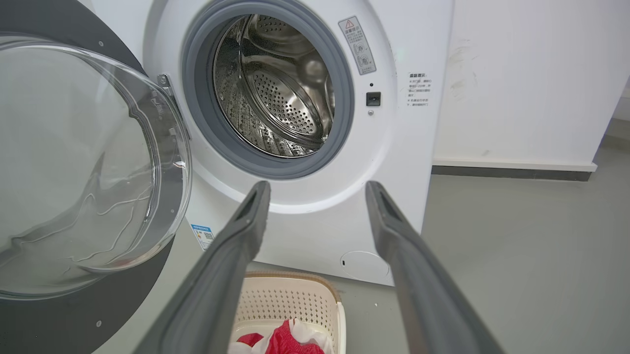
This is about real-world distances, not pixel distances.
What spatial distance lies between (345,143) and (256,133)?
402mm

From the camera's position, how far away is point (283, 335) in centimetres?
48.5

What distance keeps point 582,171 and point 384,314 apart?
932mm

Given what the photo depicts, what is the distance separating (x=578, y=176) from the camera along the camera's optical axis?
0.867 meters

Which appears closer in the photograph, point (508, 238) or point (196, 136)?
point (196, 136)

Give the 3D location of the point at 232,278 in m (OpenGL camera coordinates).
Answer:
(-0.024, -0.031, -0.072)

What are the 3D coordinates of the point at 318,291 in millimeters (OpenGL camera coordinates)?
(12, -243, -508)

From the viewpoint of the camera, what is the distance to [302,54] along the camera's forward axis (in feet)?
2.446

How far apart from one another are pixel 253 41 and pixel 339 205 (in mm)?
602

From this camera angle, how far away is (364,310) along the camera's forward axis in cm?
58.4

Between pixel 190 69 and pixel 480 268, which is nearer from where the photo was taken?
pixel 190 69

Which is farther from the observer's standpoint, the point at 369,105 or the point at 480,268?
the point at 480,268

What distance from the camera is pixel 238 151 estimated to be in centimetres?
55.8

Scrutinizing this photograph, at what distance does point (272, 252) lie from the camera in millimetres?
658

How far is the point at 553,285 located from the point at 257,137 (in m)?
0.873

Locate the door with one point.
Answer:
(74, 172)

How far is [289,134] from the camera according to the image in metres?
0.869

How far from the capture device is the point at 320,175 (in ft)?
1.632
